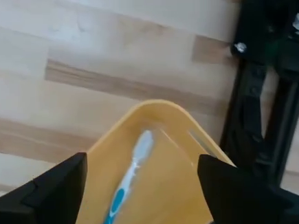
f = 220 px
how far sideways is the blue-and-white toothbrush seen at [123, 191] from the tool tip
Left 0.9 cm.
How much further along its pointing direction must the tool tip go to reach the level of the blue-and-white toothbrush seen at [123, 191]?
12.6 cm.
